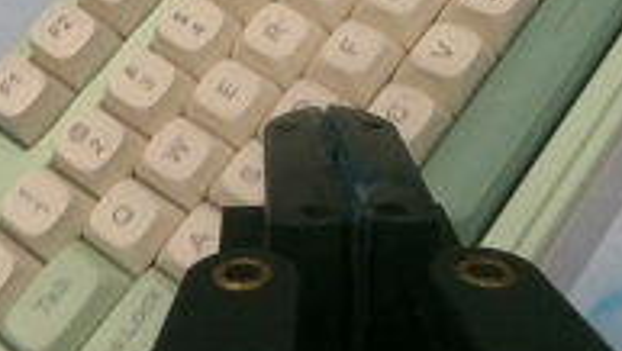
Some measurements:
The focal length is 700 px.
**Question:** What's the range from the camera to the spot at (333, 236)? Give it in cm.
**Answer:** The spot at (333, 236) sits about 8.8 centimeters away.

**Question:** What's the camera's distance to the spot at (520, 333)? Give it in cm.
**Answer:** Around 6.8 centimeters.

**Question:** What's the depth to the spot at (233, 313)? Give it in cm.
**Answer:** 7.0 centimeters, roughly.

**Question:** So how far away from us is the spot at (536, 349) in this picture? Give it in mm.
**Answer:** It's 65 millimeters away.

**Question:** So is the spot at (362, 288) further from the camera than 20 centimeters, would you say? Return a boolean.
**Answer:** False

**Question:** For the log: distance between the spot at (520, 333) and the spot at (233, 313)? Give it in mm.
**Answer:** approx 28 millimeters

